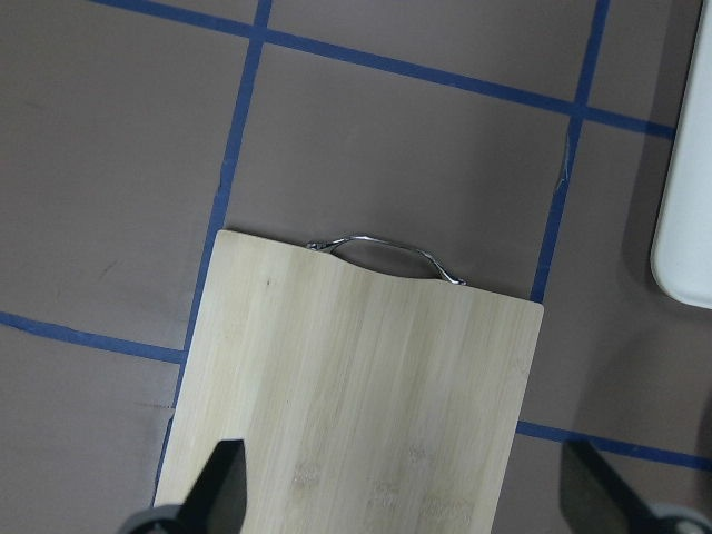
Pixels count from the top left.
Query: Relative to my fingertips, how far to the side is the bamboo cutting board at (369, 388), in meters?
Result: That's 0.006 meters left.
Query: how far forward along the tool axis is the bamboo cutting board at (369, 388) relative to the finger tips
Answer in meters.
Result: 0.206 meters.
